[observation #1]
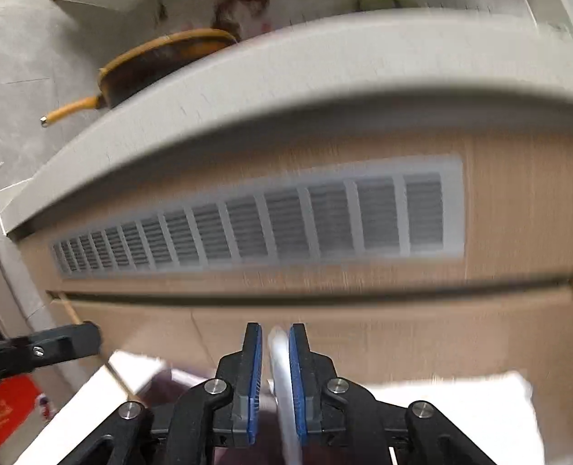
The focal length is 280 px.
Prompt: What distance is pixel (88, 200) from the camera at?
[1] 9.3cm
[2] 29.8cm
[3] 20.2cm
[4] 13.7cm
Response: [2] 29.8cm

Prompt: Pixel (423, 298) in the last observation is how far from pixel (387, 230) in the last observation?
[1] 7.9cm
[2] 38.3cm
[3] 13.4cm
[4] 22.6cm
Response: [1] 7.9cm

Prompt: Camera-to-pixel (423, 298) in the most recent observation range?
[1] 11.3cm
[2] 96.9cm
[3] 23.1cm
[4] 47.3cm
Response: [3] 23.1cm

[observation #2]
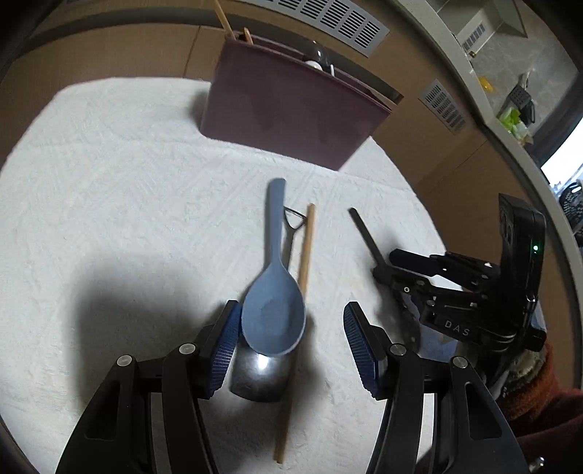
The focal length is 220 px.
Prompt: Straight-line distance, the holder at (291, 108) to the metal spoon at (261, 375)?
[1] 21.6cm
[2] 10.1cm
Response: [1] 21.6cm

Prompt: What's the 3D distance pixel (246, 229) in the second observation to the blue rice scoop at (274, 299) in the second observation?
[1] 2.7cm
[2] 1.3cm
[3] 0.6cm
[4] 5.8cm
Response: [4] 5.8cm

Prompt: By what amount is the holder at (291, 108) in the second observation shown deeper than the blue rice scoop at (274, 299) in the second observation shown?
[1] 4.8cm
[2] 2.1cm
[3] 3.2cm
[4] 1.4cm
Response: [1] 4.8cm

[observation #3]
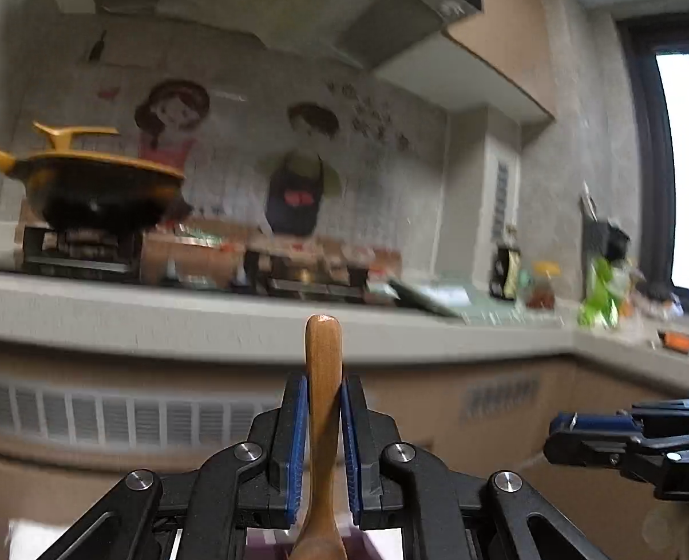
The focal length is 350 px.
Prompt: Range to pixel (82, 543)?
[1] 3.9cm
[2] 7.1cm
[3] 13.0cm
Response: [1] 3.9cm

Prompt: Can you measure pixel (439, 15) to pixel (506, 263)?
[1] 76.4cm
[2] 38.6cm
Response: [1] 76.4cm

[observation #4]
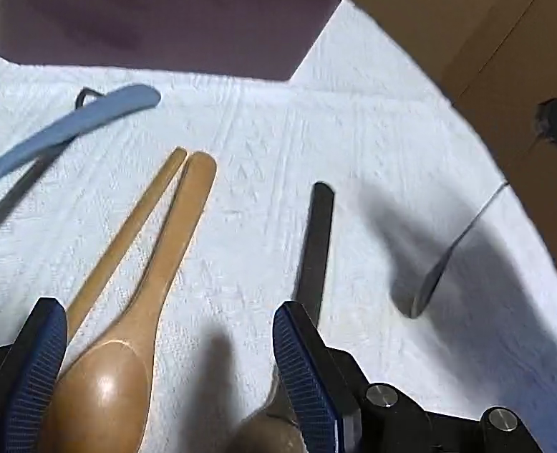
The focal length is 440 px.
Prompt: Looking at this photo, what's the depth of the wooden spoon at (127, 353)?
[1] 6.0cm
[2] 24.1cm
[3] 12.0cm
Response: [3] 12.0cm

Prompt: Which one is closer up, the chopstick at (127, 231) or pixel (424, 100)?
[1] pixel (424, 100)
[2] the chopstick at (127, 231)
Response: [2] the chopstick at (127, 231)

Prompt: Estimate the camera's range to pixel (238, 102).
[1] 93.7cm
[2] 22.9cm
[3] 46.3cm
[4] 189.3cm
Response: [2] 22.9cm

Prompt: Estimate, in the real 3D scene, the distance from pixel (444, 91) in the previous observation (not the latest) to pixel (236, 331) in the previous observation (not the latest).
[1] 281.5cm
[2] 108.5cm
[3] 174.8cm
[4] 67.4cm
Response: [2] 108.5cm

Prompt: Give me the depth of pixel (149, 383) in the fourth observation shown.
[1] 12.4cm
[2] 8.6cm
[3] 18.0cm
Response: [1] 12.4cm

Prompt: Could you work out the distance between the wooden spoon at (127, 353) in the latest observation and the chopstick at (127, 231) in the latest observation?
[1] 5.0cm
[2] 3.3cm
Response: [1] 5.0cm

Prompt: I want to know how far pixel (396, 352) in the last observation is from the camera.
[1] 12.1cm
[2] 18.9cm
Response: [2] 18.9cm

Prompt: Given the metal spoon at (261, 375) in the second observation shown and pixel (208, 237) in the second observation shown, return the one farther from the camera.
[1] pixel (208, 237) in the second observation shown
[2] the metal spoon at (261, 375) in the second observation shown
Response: [1] pixel (208, 237) in the second observation shown

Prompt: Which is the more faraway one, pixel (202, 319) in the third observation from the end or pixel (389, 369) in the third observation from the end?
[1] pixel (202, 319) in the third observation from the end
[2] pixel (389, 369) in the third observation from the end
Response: [1] pixel (202, 319) in the third observation from the end

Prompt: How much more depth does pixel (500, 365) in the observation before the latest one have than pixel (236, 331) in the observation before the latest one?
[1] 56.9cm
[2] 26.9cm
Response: [2] 26.9cm

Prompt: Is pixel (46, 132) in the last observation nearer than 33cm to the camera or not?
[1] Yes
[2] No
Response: [1] Yes

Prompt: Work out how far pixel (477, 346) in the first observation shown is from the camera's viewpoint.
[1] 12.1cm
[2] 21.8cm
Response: [2] 21.8cm

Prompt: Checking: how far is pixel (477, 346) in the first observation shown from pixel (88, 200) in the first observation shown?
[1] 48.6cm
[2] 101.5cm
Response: [1] 48.6cm

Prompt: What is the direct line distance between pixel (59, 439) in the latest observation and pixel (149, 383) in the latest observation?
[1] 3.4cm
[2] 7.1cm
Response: [1] 3.4cm

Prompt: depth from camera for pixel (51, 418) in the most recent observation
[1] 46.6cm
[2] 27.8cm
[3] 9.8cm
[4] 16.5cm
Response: [3] 9.8cm

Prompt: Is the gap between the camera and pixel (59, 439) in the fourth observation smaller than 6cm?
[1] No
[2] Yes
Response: [1] No

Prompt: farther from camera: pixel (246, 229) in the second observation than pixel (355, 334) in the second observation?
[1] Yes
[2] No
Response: [1] Yes

